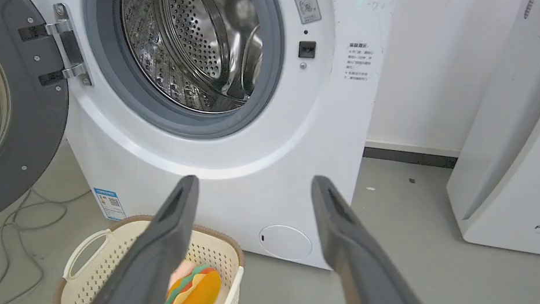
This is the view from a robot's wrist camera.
Of point (98,119) and point (351,52), the one nearer the lens is point (351,52).
Of point (517,83) and point (415,18), the one nearer the lens is point (517,83).
Of point (285,253) and point (137,102), the one nearer the lens is point (137,102).
Measured from the camera, point (50,91) is 18 in away.
